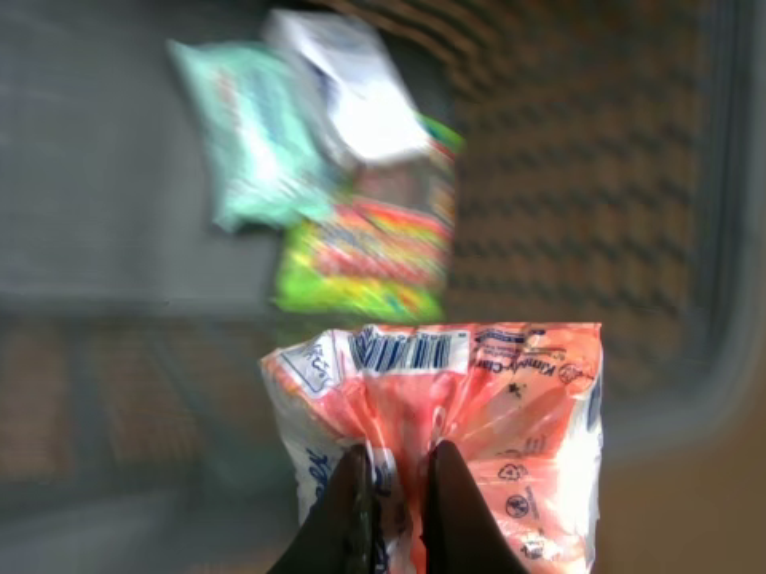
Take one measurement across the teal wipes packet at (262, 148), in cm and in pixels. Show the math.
True size ≈ 12.7 cm
Edges: (235, 43), (282, 225)
Size in the image = √((282 - 235)² + (225 - 43)²) = 188 px
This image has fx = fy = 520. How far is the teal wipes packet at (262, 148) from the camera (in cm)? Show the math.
Depth = focal length × true size / size in the image = 520 × 12.7 / 188 = 35.1 cm
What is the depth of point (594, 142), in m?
0.36
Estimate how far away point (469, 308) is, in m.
0.44
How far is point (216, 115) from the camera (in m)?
0.34
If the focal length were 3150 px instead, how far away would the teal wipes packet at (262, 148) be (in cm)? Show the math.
Depth = focal length × true size / size in the image = 3150 × 12.7 / 188 = 212.8 cm
